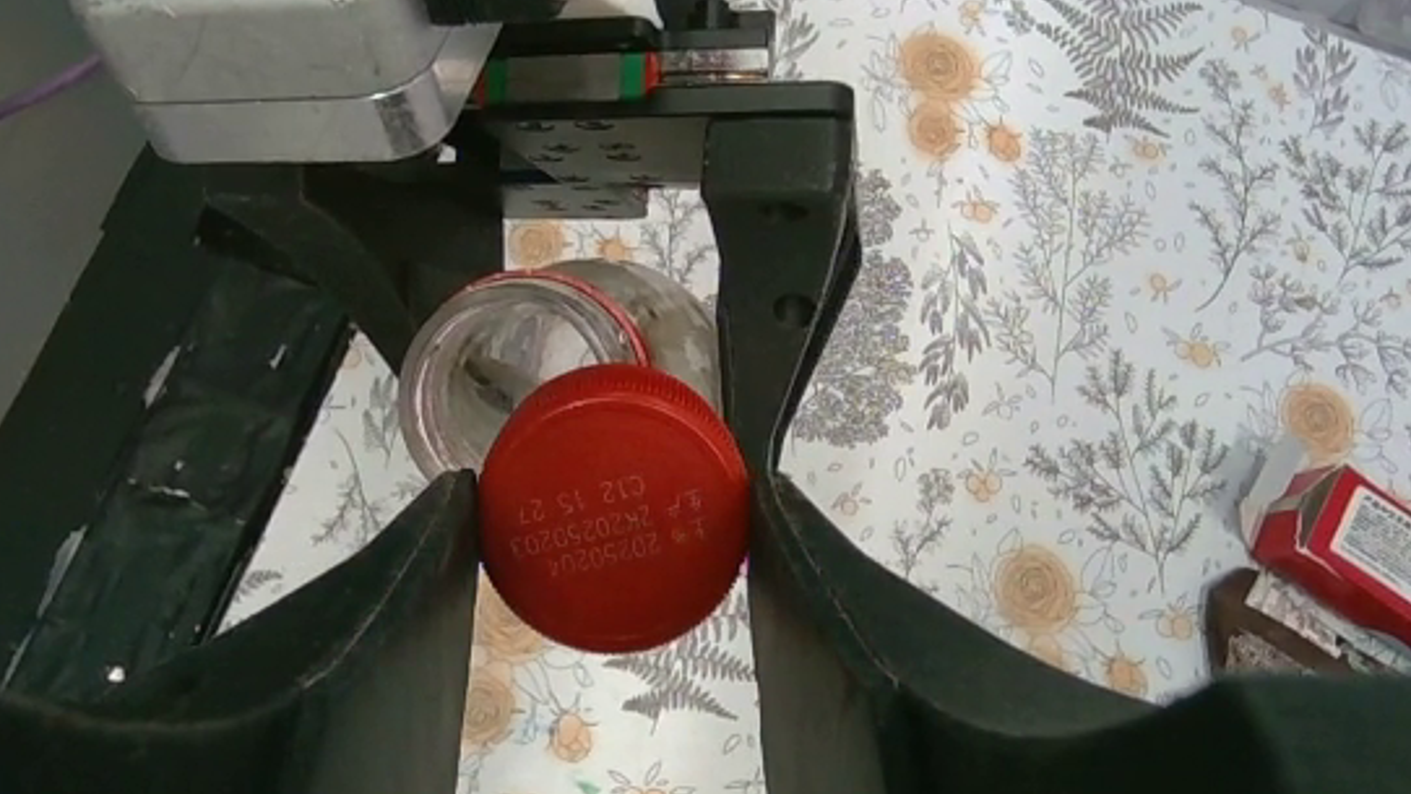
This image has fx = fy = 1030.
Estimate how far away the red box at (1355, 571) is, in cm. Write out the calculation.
Physical span ≈ 5.6 cm
Edge pixels: (1332, 609), (1399, 503)
Span in the image = √((1399 − 1332)² + (609 − 503)²) = 125 px
Distance = focal length × physical span ÷ span in the image = 1030 × 5.6 ÷ 125 = 46.1 cm
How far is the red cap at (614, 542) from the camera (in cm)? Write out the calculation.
Physical span ≈ 4.1 cm
Edge pixels: (614, 365), (614, 652)
Span in the image = 652 − 365 = 287 px
Distance = focal length × physical span ÷ span in the image = 1030 × 4.1 ÷ 287 = 14.7 cm
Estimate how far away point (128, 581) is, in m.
0.433
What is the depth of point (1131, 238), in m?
0.534
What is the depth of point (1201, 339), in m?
0.519
